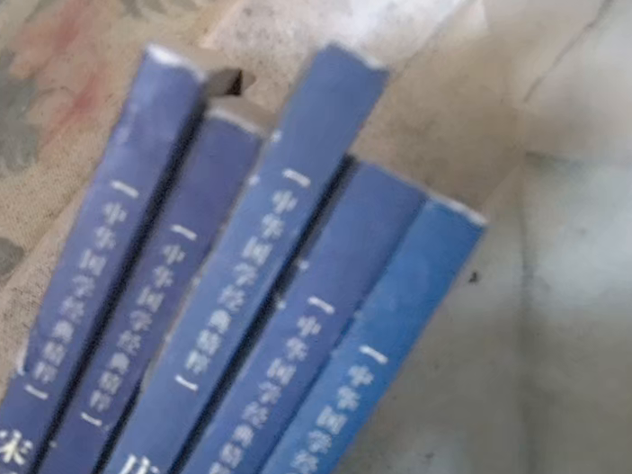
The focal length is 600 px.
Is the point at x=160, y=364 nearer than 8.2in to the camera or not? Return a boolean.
true

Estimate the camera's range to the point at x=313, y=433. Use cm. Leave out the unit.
9.0

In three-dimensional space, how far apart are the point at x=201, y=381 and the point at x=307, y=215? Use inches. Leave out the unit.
1.0

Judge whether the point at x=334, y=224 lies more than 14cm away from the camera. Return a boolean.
false

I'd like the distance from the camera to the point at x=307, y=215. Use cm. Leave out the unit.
8.6

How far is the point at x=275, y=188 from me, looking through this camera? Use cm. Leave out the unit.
8.4

